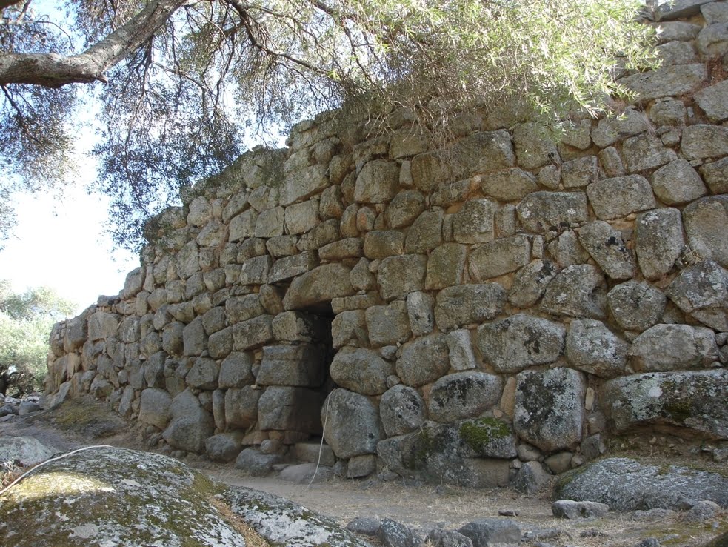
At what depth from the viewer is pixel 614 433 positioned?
446cm

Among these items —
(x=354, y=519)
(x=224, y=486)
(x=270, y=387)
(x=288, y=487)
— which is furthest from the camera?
(x=270, y=387)

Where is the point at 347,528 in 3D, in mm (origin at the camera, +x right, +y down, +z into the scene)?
(-80, 1247, 3205)

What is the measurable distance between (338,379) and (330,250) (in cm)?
130

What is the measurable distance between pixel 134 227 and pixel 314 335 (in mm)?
2157

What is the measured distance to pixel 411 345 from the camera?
219 inches

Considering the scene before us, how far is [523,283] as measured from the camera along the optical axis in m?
5.04

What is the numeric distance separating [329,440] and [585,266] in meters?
2.68

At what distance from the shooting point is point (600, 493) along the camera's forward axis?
3912 millimetres

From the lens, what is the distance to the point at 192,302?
313 inches

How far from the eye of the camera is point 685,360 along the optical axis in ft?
14.2

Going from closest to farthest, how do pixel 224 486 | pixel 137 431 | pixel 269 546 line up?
pixel 269 546
pixel 224 486
pixel 137 431

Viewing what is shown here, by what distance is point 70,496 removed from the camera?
2184 mm

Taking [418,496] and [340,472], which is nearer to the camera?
[418,496]

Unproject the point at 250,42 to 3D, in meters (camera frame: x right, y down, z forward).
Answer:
(-1.17, -2.38, 6.77)

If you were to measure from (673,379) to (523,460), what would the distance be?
1.16 metres

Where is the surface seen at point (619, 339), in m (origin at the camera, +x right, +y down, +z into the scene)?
(1.80, 0.46, 4.63)

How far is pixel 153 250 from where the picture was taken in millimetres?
8945

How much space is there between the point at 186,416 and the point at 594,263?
4.79 meters

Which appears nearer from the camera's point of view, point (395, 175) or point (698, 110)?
point (698, 110)

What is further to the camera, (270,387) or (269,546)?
(270,387)

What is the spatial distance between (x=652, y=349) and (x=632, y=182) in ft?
4.14

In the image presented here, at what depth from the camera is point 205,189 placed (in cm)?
823
